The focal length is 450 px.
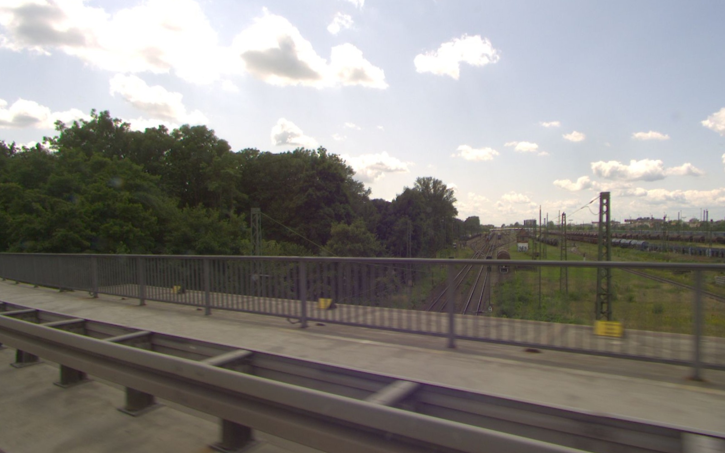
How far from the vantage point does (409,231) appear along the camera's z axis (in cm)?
7403

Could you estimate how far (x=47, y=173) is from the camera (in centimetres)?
4004

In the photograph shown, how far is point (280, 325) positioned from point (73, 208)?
33399 millimetres

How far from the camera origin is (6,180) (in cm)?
3957

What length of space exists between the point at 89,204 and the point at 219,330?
119ft

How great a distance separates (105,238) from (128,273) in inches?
1314

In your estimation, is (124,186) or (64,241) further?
(124,186)

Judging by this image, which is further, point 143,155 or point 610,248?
point 143,155

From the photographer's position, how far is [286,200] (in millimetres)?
69485

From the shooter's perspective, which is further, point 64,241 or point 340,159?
point 340,159

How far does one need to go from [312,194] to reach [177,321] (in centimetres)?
5613

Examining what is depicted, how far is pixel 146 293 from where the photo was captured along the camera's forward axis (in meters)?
9.29

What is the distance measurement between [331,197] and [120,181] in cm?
3072

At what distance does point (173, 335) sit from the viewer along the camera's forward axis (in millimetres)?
6449

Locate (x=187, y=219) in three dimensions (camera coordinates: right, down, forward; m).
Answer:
(-17.56, -0.65, 46.34)

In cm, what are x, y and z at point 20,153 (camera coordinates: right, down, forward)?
(-3548, -717, 4927)

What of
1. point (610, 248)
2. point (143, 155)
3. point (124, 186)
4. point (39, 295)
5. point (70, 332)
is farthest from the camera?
point (143, 155)

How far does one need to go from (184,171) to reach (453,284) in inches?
2324

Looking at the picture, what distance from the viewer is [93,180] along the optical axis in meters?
41.9

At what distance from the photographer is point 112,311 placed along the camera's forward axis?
8.65 metres

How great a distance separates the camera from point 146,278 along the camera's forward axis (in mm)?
9363

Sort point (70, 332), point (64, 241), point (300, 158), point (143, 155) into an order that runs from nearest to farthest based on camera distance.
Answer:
1. point (70, 332)
2. point (64, 241)
3. point (143, 155)
4. point (300, 158)

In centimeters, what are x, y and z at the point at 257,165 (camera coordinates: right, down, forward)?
(-1595, -890, 6967)
